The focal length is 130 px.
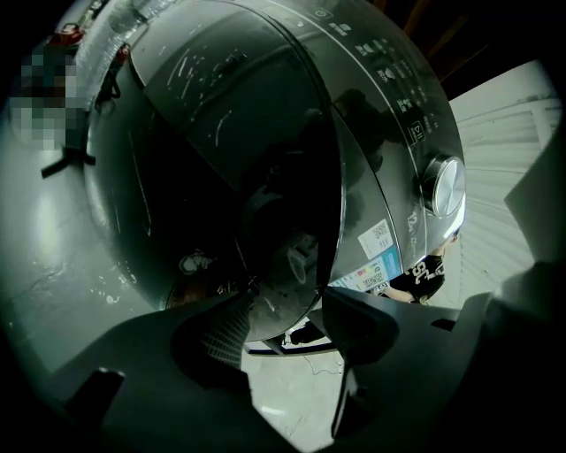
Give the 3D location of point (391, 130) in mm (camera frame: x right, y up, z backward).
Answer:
(83, 73, -74)

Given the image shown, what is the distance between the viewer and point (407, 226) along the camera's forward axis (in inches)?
4.27

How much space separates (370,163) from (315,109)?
57mm

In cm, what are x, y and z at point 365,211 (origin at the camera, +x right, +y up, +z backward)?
(7.1, 1.1, -10.6)

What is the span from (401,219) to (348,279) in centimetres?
8.8

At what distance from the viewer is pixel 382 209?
10.3 centimetres

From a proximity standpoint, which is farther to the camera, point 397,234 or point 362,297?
point 397,234

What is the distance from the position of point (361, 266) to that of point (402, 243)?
0.054m

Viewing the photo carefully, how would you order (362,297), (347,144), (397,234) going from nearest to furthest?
1. (362,297)
2. (347,144)
3. (397,234)

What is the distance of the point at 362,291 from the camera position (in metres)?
0.161

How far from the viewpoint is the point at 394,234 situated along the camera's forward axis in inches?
4.49

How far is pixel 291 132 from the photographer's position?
0.267 feet

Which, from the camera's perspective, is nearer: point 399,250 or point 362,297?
point 362,297

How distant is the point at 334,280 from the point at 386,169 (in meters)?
0.126

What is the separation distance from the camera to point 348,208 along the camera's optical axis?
4.15 inches

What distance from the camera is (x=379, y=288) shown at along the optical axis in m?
0.605

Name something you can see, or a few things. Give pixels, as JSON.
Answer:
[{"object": "washer", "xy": [265, 133]}]

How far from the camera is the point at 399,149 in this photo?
7.9 cm
